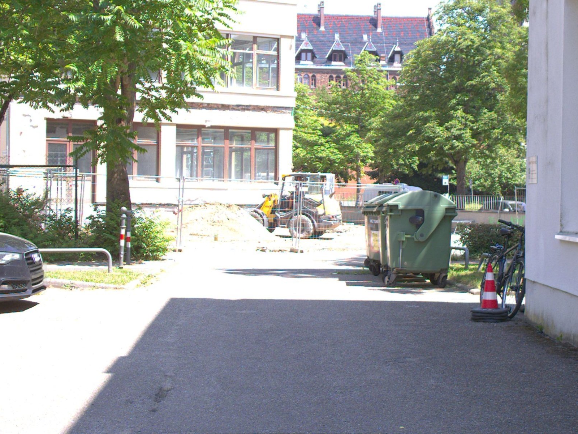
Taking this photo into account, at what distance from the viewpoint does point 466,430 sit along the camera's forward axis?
7.65m

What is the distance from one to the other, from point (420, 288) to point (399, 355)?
301 inches

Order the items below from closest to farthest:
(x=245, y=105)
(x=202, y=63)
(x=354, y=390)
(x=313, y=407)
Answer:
(x=313, y=407)
(x=354, y=390)
(x=202, y=63)
(x=245, y=105)

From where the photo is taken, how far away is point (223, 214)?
146ft

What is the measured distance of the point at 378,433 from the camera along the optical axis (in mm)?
7560

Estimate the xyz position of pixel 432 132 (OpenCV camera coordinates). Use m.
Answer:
(7.45, -4.35, 64.05)

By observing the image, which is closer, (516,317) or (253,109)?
(516,317)

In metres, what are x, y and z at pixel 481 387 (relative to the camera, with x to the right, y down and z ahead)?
(1.45, 1.28, 9.36)

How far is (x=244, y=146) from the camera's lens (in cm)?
5586

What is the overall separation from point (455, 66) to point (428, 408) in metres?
58.6

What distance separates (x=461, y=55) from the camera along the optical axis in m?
69.2

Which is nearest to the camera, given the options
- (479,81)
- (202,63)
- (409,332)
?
(409,332)

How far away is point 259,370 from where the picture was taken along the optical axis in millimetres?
10064

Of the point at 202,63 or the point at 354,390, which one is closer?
the point at 354,390

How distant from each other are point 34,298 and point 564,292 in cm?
584

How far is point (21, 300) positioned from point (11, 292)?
0.19m

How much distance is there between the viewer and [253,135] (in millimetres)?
60657

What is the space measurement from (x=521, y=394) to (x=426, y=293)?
8.70 meters

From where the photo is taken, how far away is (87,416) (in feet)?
26.2

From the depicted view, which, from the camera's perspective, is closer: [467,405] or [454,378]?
[467,405]

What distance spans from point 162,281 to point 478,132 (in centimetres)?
4665

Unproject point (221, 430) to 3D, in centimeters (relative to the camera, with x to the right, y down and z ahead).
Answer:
(-41, 129, 754)

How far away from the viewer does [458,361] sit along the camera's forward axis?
1064 centimetres
